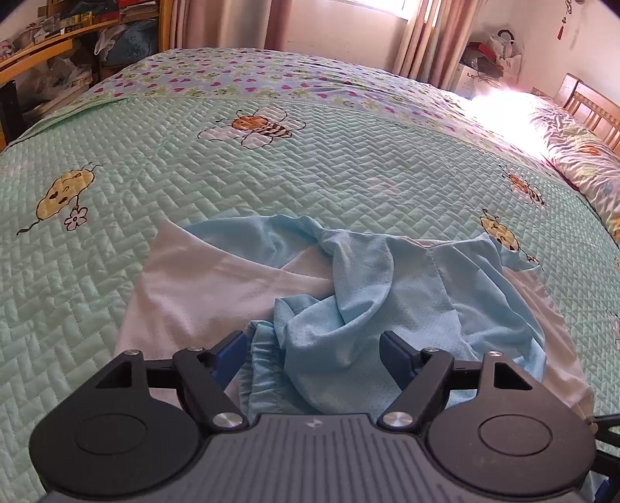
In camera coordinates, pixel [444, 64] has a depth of 158.3 centimeters.
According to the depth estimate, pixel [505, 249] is 30.5 centimeters from the camera.
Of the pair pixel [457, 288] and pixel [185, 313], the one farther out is pixel [457, 288].
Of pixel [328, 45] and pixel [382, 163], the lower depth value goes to pixel [382, 163].
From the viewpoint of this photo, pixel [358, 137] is 45.1 centimeters away.
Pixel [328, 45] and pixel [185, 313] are 215.8 centimeters apart.
